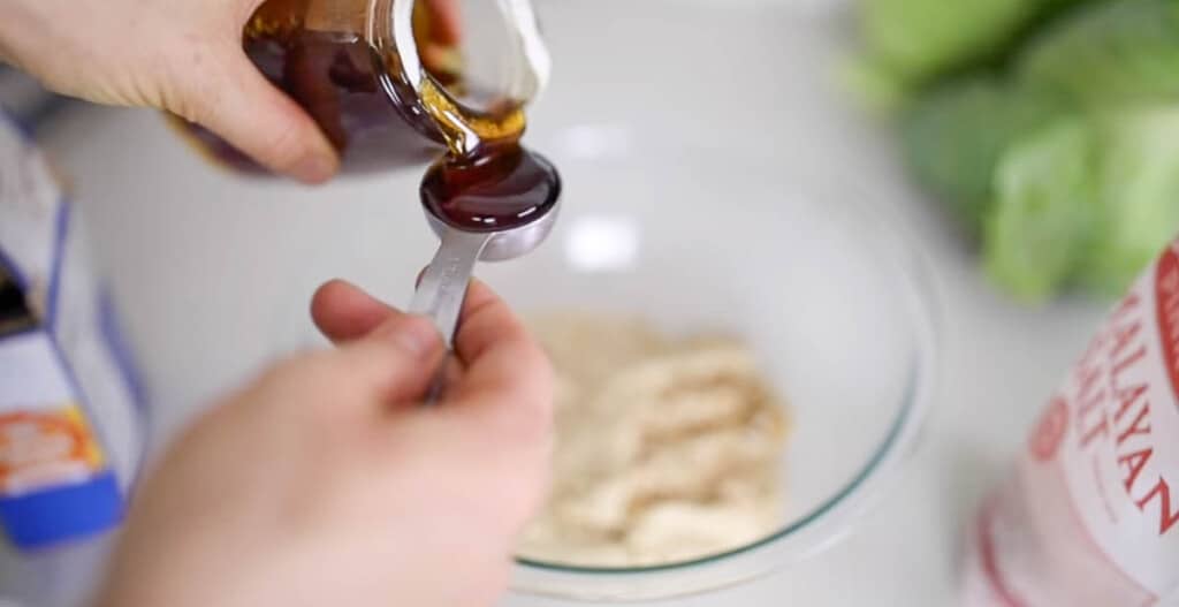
the glass mixing bowl seen at column 699, row 280 z distance from camera (cm) ... 61.8
the metal measuring spoon z distance from camera (cm) ... 44.3
the glass mixing bowl seen at column 699, row 280 span across (cm) ... 22.9
